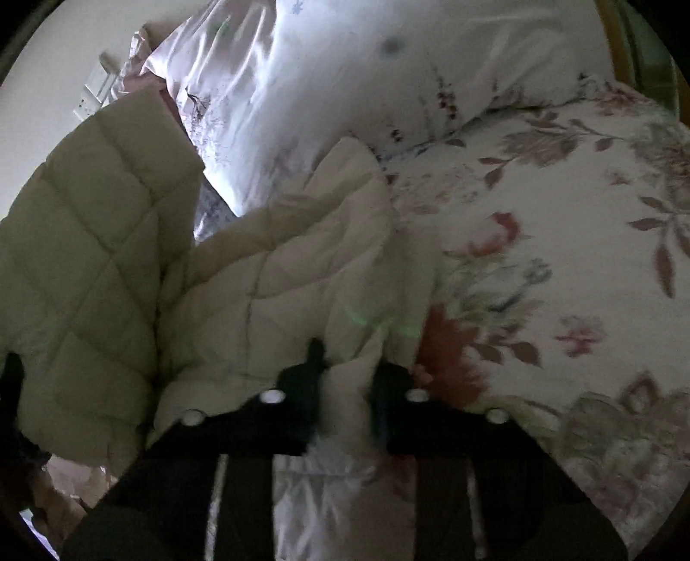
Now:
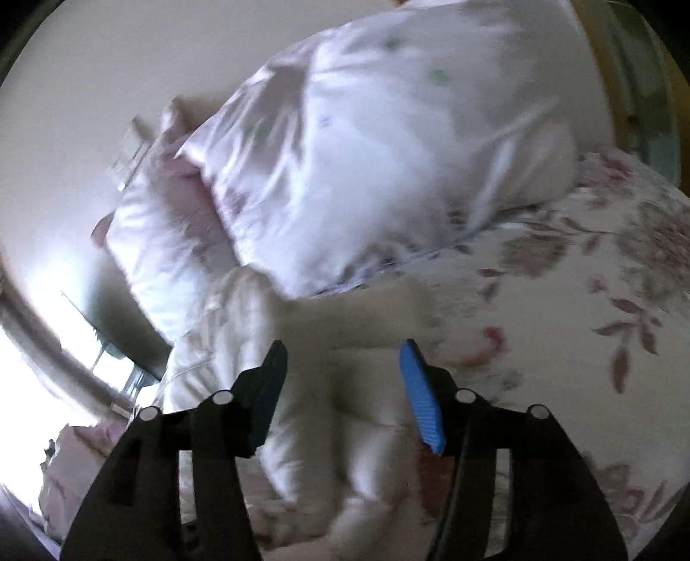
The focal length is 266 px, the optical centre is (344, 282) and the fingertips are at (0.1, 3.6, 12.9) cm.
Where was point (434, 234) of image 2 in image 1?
[420, 119]
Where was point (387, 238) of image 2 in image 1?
[364, 122]
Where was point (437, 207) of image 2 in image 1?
[424, 86]
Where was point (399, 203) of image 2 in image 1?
[377, 80]
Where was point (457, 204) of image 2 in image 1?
[448, 85]
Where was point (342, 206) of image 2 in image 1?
[311, 87]
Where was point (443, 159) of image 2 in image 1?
[429, 33]
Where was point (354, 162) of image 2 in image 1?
[326, 39]
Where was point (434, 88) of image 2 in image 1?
out of view
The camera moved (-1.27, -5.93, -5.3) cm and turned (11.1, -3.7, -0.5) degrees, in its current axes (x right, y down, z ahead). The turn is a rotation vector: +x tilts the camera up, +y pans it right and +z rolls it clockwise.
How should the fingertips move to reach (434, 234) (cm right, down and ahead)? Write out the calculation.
Match in image 1: (420, 119)
Lens distortion: too large to triangulate
Estimated depth ≈ 28.9 cm
Right of the camera ≈ 10.3 cm
Down from the camera ≈ -5.5 cm
Offset = (right, down, depth) − fingertips = (10.3, -5.5, 28.9) − (0.1, 3.6, 12.9) = (10.2, -9.1, 16.0) cm
Between the fingers? no
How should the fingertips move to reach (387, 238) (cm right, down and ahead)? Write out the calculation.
Match in image 1: (364, 122)
Lens distortion: too large to triangulate
Estimated depth ≈ 29.9 cm
Right of the camera ≈ 5.0 cm
Down from the camera ≈ -5.0 cm
Offset = (right, down, depth) − fingertips = (5.0, -5.0, 29.9) − (0.1, 3.6, 12.9) = (4.9, -8.6, 17.0) cm
Between the fingers? no
